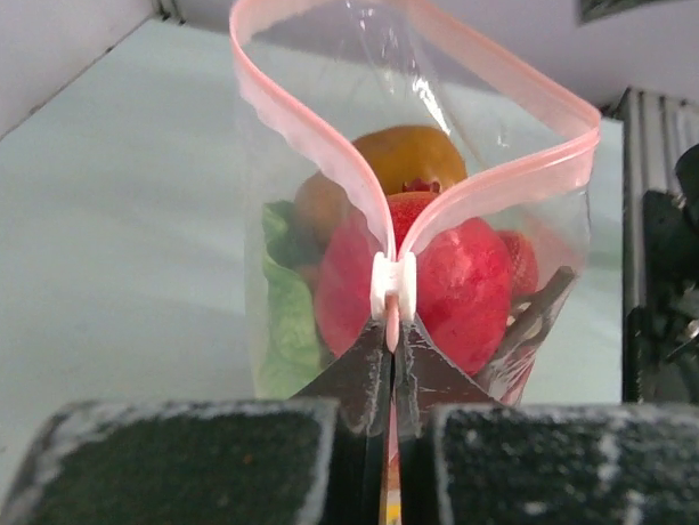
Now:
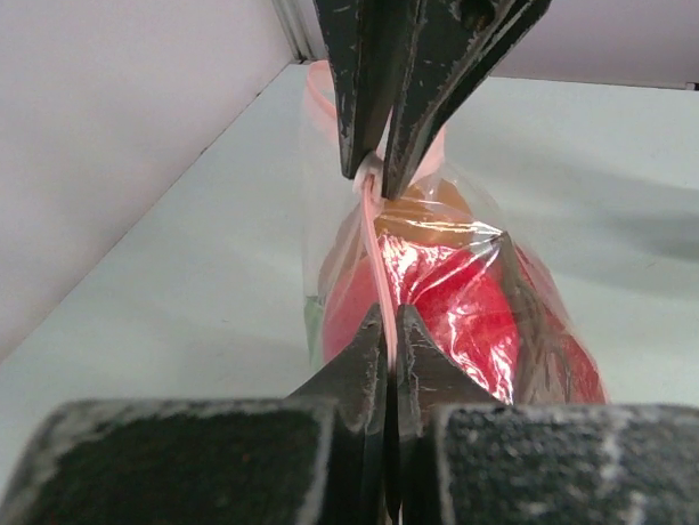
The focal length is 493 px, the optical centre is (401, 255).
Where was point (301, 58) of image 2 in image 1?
[163, 14]
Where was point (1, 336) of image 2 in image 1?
out of view
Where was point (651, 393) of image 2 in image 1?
[550, 391]
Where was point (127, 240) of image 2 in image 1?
out of view
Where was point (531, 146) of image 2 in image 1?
hidden
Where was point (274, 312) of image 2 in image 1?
[149, 313]
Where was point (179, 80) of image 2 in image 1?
[4, 13]
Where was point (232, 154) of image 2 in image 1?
[79, 117]
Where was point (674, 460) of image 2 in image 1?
on the gripper
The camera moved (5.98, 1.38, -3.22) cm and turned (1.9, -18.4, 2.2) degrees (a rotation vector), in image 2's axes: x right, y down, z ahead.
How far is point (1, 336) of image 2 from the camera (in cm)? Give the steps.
Match in image 1: out of view, so can't triangulate
Depth by eye: about 56.0 cm
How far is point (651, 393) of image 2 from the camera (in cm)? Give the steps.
Match in image 1: (550, 391)
Lens distortion: small
Corrected for the turn = (550, 391) rotated by (-1.9, 18.4, -2.2) degrees = (759, 424)
Parallax in x = 759 - 651 = 108 px
Pixels from centre = 759 - 401 = 358 px
Depth = (focal length * move right - pixels from centre * move ahead) / parallax = (493 * 5.98 - 358 * (-3.22)) / 108 = (2948.14 - (-1152.76)) / 108 = 4100.9 / 108 = 38.0 cm
